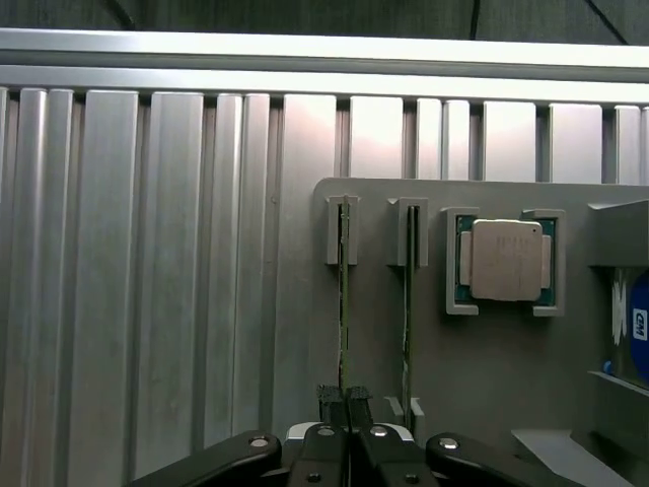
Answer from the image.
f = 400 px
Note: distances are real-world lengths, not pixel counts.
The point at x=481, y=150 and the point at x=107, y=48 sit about 9.2 in from each other.
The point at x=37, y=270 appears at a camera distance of 9.3 in.
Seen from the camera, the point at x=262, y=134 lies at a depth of 9.4 in.
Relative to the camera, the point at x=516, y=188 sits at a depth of 9.1 in.
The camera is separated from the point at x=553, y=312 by 8.4 in.
